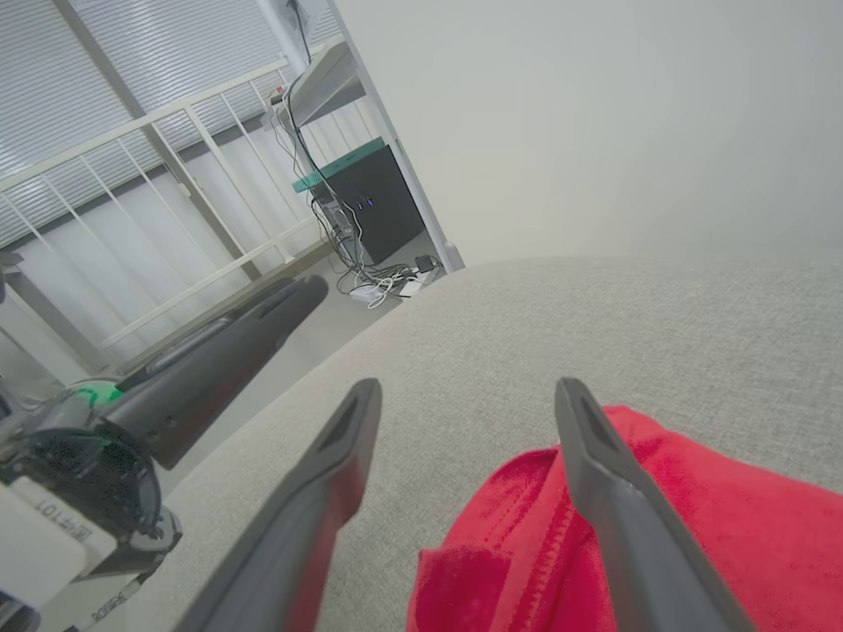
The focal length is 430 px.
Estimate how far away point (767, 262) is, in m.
0.321
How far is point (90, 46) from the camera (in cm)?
139.8
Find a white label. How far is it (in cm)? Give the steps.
Position in the image: (53, 507)
Opposite edges: (35, 482), (102, 560)
Span in the image = √((102 − 35)² + (560 − 482)²) = 103 px
Physical span ≈ 2.6 cm
Depth = focal length × physical span ÷ span in the image = 430 × 2.6 ÷ 103 = 10.9 cm
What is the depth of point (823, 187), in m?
0.510
